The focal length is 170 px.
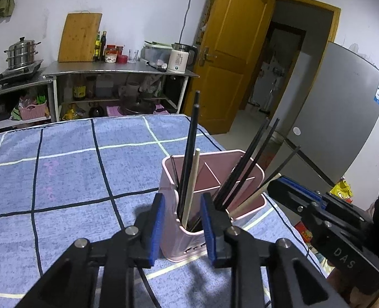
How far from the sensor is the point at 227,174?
29.1 cm

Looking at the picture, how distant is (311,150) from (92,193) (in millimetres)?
1143

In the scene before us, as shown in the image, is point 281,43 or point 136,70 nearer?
point 136,70

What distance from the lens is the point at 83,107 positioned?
4.225ft

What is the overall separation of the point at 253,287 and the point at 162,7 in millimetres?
1770

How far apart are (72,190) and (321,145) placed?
3.890ft

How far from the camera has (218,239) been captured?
7.2cm

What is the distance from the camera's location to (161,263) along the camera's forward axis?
22.2 cm

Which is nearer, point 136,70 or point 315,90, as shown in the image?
point 315,90

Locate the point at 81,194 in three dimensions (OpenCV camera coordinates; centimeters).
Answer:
(-20.2, 7.7, 26.8)

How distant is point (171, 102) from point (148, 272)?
1492mm

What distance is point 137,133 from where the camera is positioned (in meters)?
0.472

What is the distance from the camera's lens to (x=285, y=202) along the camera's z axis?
0.415ft

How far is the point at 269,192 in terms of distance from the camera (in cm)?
14.4

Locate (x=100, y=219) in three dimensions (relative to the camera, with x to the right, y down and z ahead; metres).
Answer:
(-0.150, 0.112, 0.247)

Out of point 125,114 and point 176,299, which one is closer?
point 176,299

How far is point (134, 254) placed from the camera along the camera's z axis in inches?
2.49

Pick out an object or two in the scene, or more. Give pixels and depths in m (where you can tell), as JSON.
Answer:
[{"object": "blue checked tablecloth", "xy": [45, 179], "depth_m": 0.256}, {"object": "divided utensil holder", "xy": [211, 185]}]
